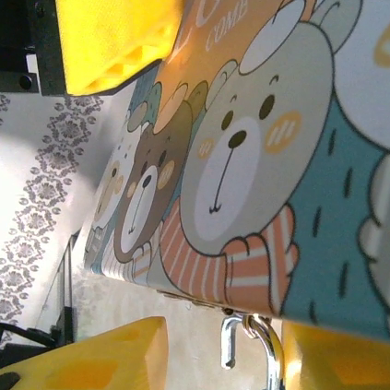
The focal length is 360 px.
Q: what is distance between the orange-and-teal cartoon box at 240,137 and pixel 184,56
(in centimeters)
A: 6 centimetres
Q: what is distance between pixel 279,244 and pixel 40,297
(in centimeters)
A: 76 centimetres
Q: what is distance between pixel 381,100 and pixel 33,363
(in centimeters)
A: 7 centimetres
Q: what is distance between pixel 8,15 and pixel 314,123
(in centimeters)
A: 15 centimetres
